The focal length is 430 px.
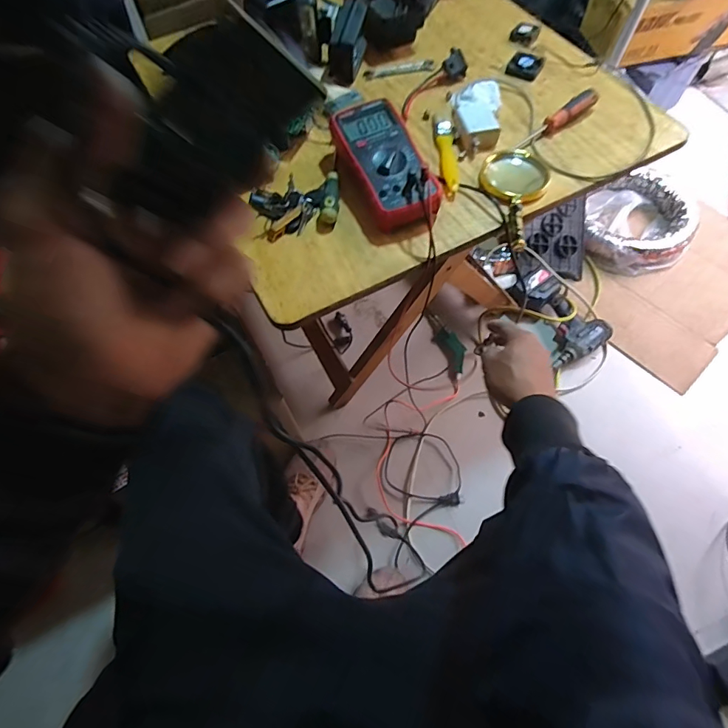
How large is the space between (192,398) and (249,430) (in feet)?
0.258

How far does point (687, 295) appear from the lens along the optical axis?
1120mm

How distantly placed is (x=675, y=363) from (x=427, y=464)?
658 millimetres

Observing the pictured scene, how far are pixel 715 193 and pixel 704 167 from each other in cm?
10.2

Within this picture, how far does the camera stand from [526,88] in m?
0.674

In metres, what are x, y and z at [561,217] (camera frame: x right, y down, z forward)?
(0.516, -0.383, 1.133)

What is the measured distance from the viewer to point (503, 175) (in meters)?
0.579

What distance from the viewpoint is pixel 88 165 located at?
162 mm

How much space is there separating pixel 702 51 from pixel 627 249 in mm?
709

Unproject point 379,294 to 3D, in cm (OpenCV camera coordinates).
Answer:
(4.0, -18.3, 114.8)

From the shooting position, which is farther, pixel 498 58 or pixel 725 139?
pixel 725 139

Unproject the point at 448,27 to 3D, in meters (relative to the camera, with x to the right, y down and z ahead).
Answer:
(0.149, -0.592, 0.763)

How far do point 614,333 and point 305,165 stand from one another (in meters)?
0.879

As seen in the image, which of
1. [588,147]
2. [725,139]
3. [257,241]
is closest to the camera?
[257,241]

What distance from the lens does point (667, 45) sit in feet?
4.083

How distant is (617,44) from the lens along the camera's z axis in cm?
118.6

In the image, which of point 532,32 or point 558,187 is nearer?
point 558,187

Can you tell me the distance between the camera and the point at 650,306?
43.92 inches

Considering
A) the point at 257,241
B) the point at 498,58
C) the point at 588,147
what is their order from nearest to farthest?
1. the point at 257,241
2. the point at 588,147
3. the point at 498,58

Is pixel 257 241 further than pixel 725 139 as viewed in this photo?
No

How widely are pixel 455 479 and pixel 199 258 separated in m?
0.849

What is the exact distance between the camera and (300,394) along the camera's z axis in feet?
3.391

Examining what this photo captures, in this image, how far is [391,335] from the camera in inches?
34.12
